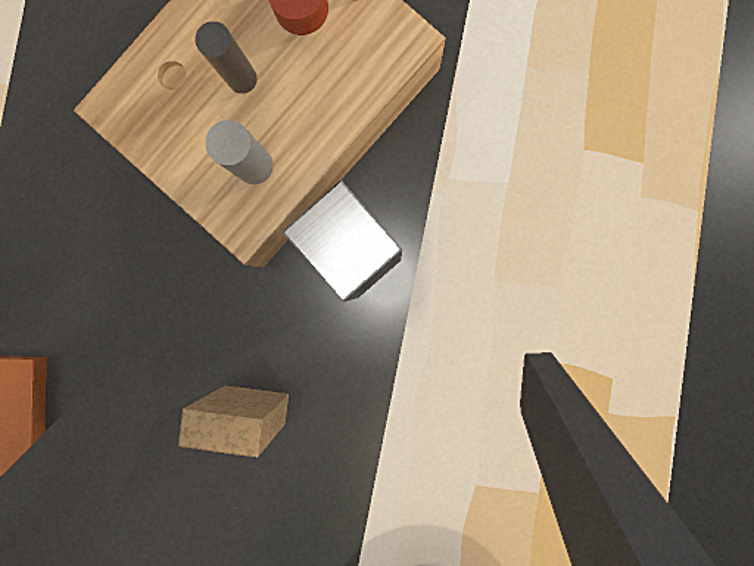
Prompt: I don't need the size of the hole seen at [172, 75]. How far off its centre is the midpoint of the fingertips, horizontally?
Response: 0.15 metres

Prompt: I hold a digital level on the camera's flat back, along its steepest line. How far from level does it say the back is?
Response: 2°

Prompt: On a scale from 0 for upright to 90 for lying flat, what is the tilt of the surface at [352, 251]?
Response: 90°

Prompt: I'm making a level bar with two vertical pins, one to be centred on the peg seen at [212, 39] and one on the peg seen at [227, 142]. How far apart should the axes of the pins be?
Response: 0.04 metres

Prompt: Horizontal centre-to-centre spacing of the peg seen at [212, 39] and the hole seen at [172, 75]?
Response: 0.03 metres

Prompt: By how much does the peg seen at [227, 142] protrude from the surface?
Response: 0.04 metres

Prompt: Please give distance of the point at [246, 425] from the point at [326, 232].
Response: 0.09 metres

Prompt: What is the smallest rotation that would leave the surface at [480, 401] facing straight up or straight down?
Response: 0°

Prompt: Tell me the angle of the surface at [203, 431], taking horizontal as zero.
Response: 0°

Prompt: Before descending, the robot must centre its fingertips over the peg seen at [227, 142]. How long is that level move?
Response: 0.09 metres

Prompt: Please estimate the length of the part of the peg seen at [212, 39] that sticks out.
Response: 0.05 metres

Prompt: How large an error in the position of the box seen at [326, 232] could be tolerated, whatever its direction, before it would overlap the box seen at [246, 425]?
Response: 0.06 metres

